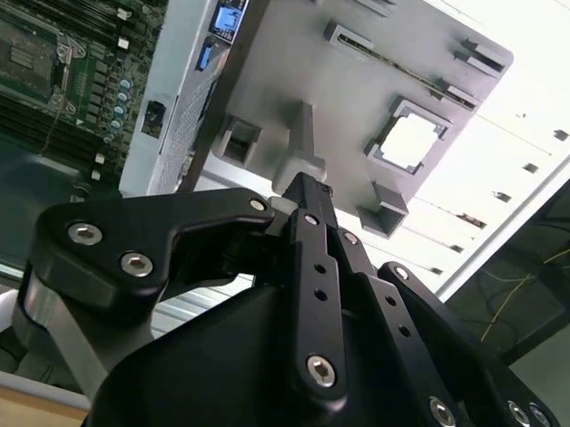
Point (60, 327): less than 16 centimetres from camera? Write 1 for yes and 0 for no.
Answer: 1
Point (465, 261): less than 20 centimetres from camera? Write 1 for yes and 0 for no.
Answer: 0
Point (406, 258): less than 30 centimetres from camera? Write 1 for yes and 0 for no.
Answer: 0
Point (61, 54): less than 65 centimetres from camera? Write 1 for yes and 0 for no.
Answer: 1
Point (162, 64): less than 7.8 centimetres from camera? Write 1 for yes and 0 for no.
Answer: 0
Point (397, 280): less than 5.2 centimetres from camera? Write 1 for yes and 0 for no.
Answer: 0
